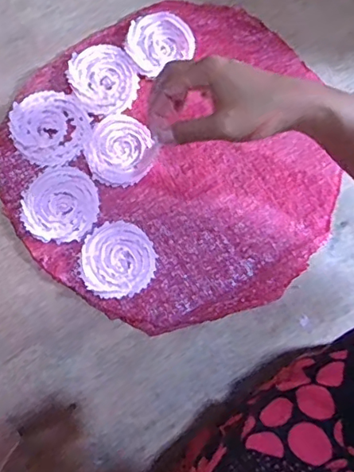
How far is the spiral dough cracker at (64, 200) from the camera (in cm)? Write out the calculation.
Opposite edges: (20, 203), (99, 203)
Actual span ≈ 8.0 cm
Apparent span = 99 − 20 = 79 px
Focal length ≈ 520 px
Depth = focal length × actual span / apparent span = 520 × 8.0 / 79 = 52.7 cm
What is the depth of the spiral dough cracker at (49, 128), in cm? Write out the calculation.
Opposite edges: (9, 128), (91, 128)
Actual span ≈ 8.5 cm
Apparent span = 91 − 9 = 82 px
Depth = focal length × actual span / apparent span = 520 × 8.5 / 82 = 53.9 cm
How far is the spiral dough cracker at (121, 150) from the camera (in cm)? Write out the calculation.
Opposite edges: (139, 121), (99, 180)
Actual span ≈ 7.4 cm
Apparent span = √((139 − 99)² + (180 − 121)²) = 71 px
Depth = focal length × actual span / apparent span = 520 × 7.4 / 71 = 54.2 cm
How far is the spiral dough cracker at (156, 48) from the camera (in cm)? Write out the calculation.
Opposite edges: (129, 56), (189, 26)
Actual span ≈ 7.3 cm
Apparent span = √((189 − 129)² + (56 − 26)²) = 67 px
Depth = focal length × actual span / apparent span = 520 × 7.3 / 67 = 56.7 cm
